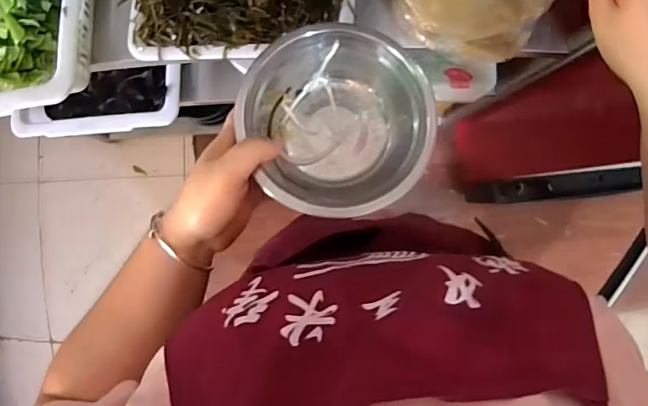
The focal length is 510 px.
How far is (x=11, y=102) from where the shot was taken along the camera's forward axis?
474 millimetres

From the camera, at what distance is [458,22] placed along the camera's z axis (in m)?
0.506

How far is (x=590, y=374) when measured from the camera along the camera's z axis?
0.219 meters

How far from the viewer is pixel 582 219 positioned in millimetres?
1450

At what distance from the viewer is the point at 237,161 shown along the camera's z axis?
0.356 m

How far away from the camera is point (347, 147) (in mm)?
441

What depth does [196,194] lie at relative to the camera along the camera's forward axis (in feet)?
1.178

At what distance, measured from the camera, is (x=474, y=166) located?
1.475 metres

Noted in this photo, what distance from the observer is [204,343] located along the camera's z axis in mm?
262
